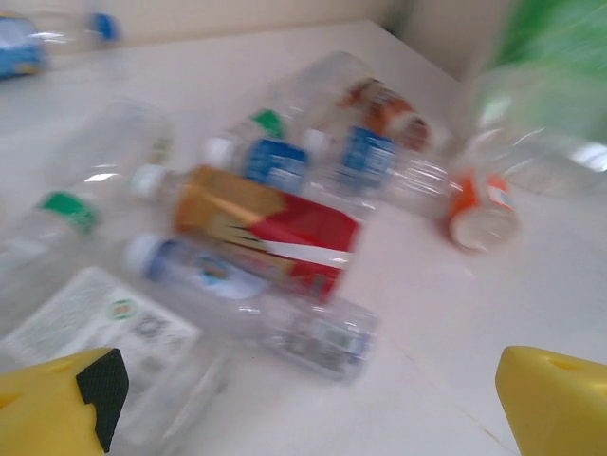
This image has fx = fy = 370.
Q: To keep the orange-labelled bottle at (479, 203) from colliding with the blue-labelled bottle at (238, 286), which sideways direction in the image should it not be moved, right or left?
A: Left.
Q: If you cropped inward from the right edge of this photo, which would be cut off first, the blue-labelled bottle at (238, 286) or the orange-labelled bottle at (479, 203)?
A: The orange-labelled bottle.
